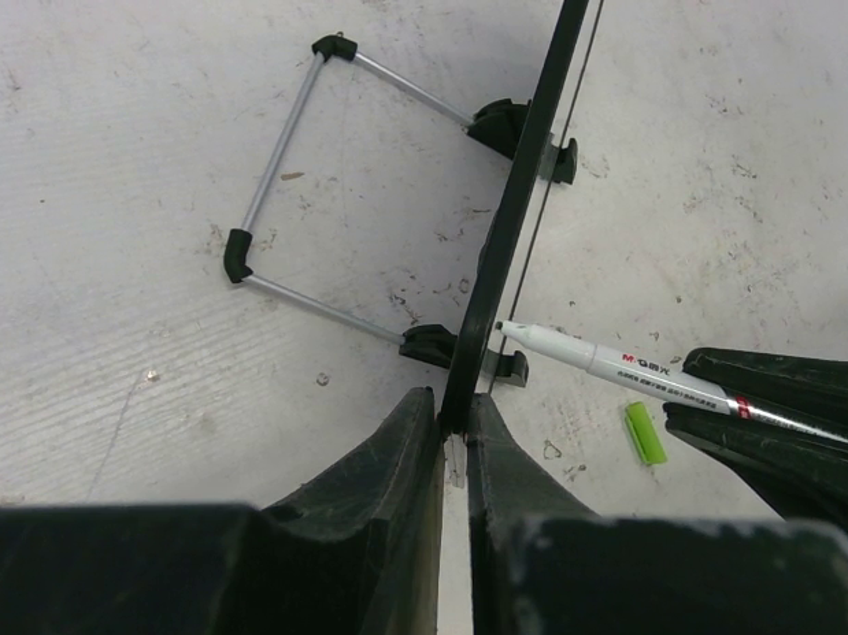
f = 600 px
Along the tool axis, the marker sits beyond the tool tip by 25 mm.
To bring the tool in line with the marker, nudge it right.
